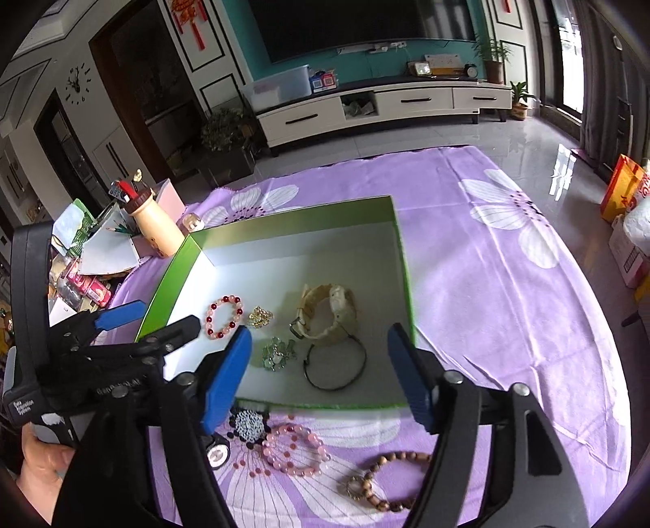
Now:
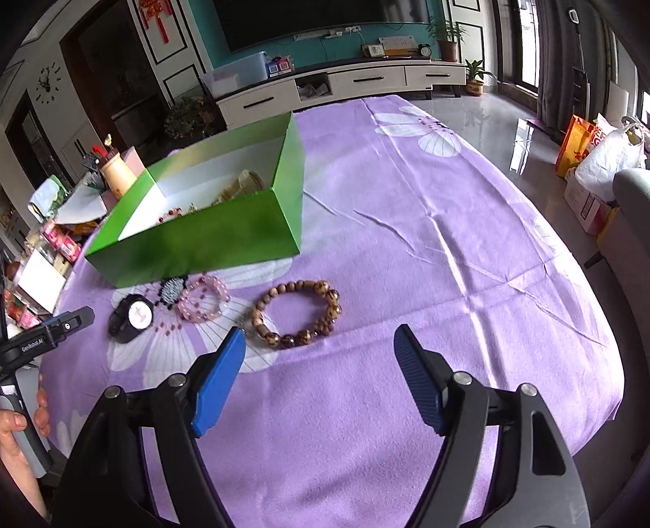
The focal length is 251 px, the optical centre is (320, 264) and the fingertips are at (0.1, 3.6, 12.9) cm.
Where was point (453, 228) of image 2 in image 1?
[551, 383]
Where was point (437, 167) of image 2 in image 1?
[541, 289]
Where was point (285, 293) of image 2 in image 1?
[394, 460]
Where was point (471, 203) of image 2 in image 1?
[567, 344]
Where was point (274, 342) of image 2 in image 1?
[384, 509]
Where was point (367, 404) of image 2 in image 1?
out of view
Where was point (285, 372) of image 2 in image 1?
out of view
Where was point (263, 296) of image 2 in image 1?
[372, 464]
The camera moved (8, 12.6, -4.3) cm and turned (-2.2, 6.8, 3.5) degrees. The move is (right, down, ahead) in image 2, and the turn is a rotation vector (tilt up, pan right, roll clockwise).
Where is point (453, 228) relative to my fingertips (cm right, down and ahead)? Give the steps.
Match in image 1: (551, 383)
Lens distortion: too large to triangulate
Depth by eye ≈ 20.9 cm
Right of the camera ≈ 12.4 cm
Down from the camera ≈ -3.4 cm
From the fingertips = (right, down, depth) − fingertips = (12.4, -3.4, 20.9) − (0.1, 3.6, 12.9) = (12.3, -7.0, 8.0) cm
Would the fingertips close on that exact spot? no
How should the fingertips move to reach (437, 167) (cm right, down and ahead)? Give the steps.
Match in image 1: (541, 289)
Lens distortion: too large to triangulate
Depth by eye ≈ 27.3 cm
Right of the camera ≈ 14.6 cm
Down from the camera ≈ -12.1 cm
From the fingertips = (right, down, depth) − fingertips = (14.6, -12.1, 27.3) − (0.1, 3.6, 12.9) = (14.5, -15.7, 14.4) cm
Would the fingertips close on that exact spot? no
